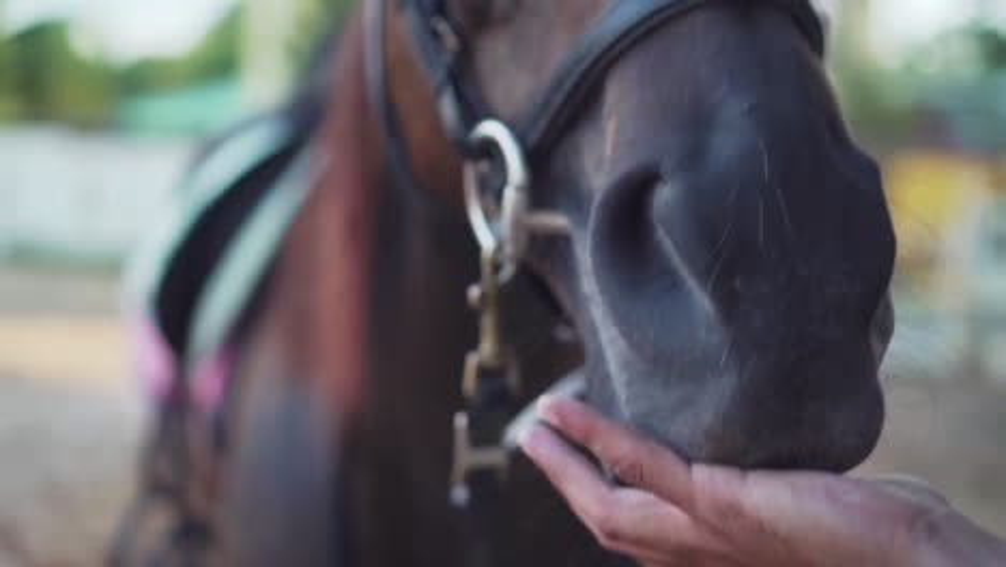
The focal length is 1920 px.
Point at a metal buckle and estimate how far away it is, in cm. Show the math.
Location: (510, 202)
Edge pixels: (484, 121), (519, 263)
Apparent span = √((519 - 484)² + (263 - 121)²) = 146 px
Real span ≈ 7.0 cm
Depth = focal length · real span / apparent span = 1920 · 7.0 / 146 = 92.1 cm
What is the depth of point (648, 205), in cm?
80.3
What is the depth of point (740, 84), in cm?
79.4
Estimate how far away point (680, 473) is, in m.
0.77
